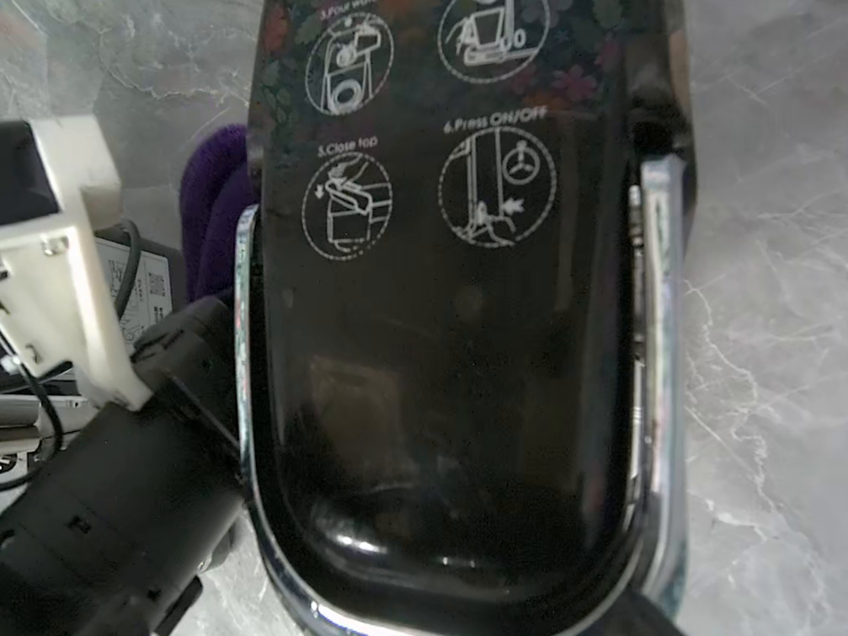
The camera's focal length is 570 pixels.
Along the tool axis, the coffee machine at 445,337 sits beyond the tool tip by 3.5 cm.
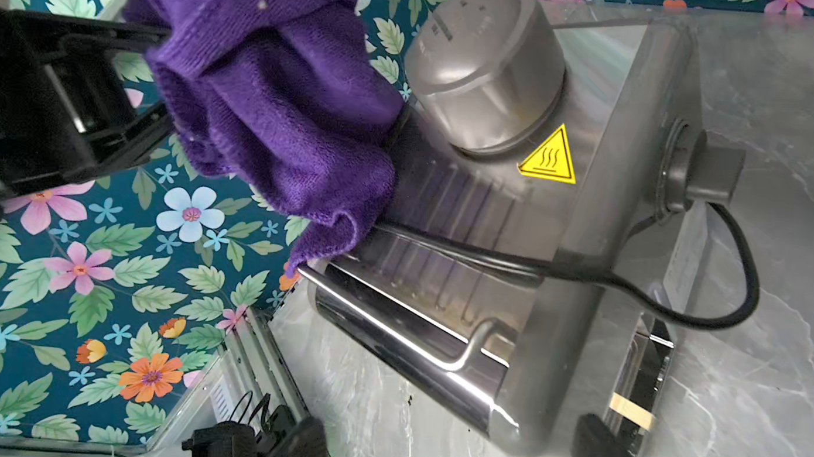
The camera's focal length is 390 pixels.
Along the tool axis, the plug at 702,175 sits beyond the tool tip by 11.3 cm.
